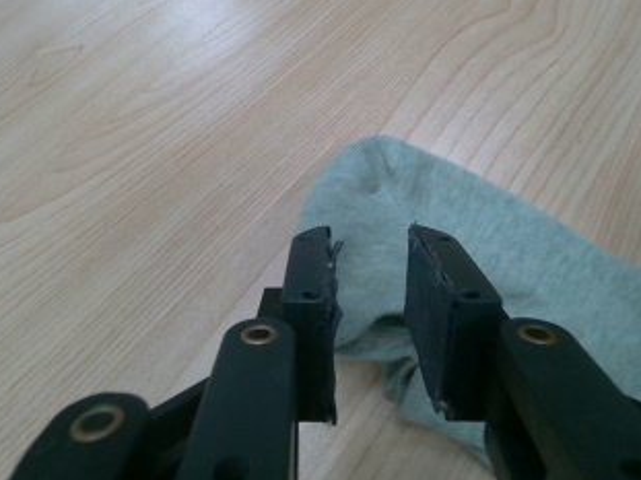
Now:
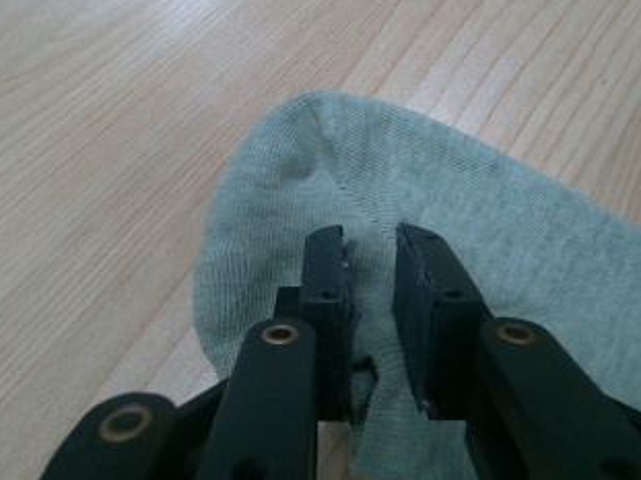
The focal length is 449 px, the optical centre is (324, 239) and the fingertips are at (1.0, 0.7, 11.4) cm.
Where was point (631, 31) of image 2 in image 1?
[601, 103]
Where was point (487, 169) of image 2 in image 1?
[503, 203]
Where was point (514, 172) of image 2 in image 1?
[523, 206]
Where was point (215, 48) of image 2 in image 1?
[276, 103]
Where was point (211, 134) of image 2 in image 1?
[274, 171]
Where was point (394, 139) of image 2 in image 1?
[436, 178]
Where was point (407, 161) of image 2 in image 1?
[444, 194]
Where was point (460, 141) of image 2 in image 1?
[483, 183]
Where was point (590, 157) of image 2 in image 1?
[568, 199]
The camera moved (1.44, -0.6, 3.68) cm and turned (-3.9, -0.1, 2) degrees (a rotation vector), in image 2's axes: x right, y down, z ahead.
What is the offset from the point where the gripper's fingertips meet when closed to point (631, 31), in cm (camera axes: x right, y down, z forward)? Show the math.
Match in image 1: (601, 103)
Lens distortion: small
With the camera's turn undone = (601, 103) rotated by (3.9, 0.1, -2) degrees = (603, 59)
Disparity in x = 603 - 631 = -28 px
Pixels from centre = 603 - 324 = 279 px
Depth = (focal length × move right - pixels from centre × move ahead) / disparity = (449 × 1.44 - 279 × 3.68) / (-28) = (646.56 - 1026.72) / (-28) = -380.16 / (-28) = 13.6 cm
Right of the camera = (x - centre x) × depth / focal length = (631 - 324) × 13.6 / 449 = 9.3 cm
Down from the camera = (y - centre y) × depth / focal length = (31 - 239) × 13.6 / 449 = -6.3 cm
Offset = (right, down, depth) - fingertips = (9.3, -6.3, 13.6) - (1.0, 0.7, 11.4) = (8.3, -7.0, 2.2) cm
Between the fingers? no
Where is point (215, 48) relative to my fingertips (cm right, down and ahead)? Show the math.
Match in image 1: (276, 103)
Lens distortion: small
With the camera's turn undone = (276, 103) rotated by (3.9, 0.1, -2) degrees = (270, 71)
Disparity in x = 270 - 215 = 55 px
Pixels from centre = 270 - 324 = -54 px
Depth = (focal length × move right - pixels from centre × move ahead) / disparity = (449 × 1.44 - (-54) × 3.68) / 55 = (646.56 - (-198.72)) / 55 = 845.28 / 55 = 15.4 cm
Right of the camera = (x - centre x) × depth / focal length = (215 - 324) × 15.4 / 449 = -3.7 cm
Down from the camera = (y - centre y) × depth / focal length = (48 - 239) × 15.4 / 449 = -6.6 cm
Offset = (right, down, depth) - fingertips = (-3.7, -6.6, 15.4) - (1.0, 0.7, 11.4) = (-4.7, -7.3, 4.0) cm
Between the fingers? no
